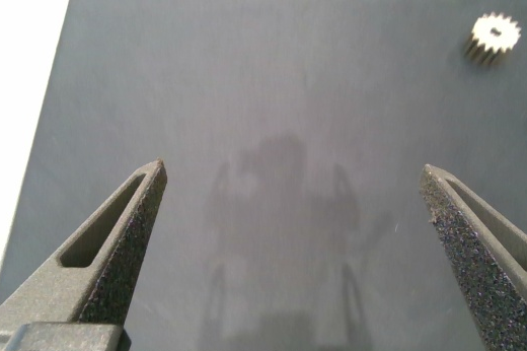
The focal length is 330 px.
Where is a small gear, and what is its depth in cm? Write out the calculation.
Location: (494, 39)
Opposite edges: (472, 29), (511, 48)
Size in pixels = sqrt((511 - 472)**2 + (48 - 29)**2) = 43 px
Actual size ~ 3.9 cm
Distance = focal length * actual size / size in pixels = 330 * 3.9 / 43 = 29.9 cm
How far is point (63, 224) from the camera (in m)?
0.299
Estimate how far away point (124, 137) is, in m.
0.325
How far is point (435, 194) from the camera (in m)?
0.113
